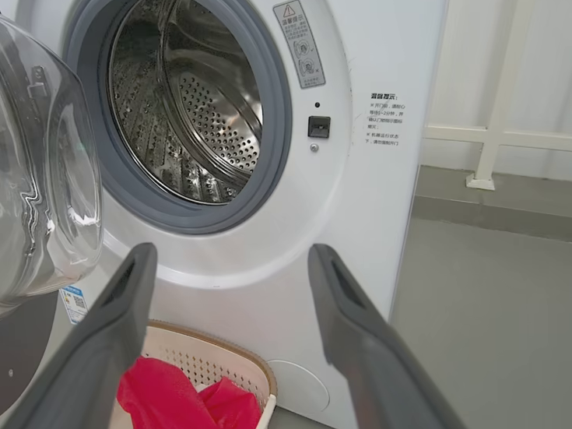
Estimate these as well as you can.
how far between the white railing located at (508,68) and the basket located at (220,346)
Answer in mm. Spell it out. one thousand ninety-seven millimetres
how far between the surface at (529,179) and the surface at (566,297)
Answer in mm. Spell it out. five hundred twenty-eight millimetres
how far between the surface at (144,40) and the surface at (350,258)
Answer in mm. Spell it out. six hundred twenty-seven millimetres
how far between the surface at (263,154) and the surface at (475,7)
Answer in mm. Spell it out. one thousand ninety-nine millimetres
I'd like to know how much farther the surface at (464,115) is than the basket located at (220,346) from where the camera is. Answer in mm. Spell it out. seven hundred sixty-five millimetres
